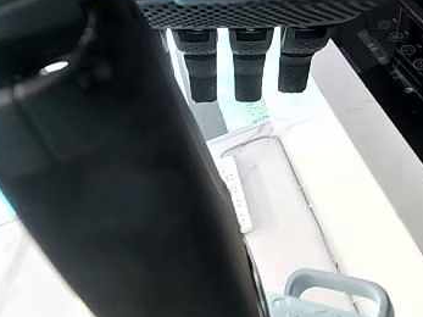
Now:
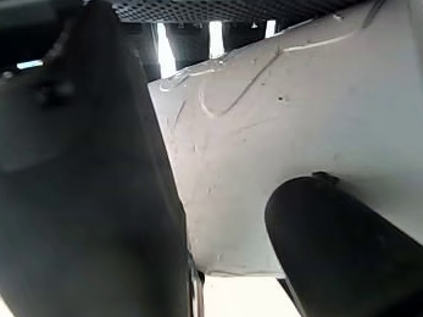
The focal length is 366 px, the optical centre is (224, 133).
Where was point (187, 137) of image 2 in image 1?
hidden
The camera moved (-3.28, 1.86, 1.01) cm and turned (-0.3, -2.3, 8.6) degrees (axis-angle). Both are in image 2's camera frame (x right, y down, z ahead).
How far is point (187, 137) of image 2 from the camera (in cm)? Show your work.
Match in image 1: hidden, so can't triangulate
Estimated depth ≈ 10.6 cm
